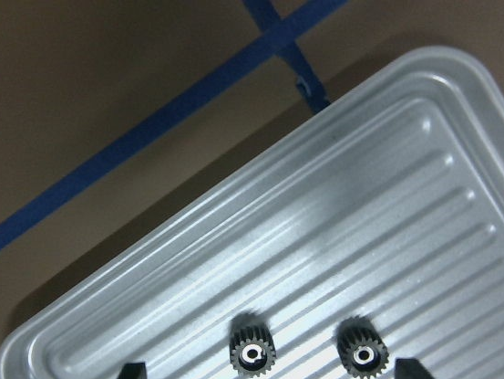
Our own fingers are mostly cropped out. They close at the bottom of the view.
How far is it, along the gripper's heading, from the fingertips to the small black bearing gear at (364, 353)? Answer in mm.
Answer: 38
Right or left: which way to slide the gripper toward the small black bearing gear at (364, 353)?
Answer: right
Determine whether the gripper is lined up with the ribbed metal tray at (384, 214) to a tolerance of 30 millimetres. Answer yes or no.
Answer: No
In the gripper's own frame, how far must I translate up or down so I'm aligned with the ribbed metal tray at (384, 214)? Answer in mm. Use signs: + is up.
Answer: 56
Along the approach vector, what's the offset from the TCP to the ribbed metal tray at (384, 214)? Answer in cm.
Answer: 3.9
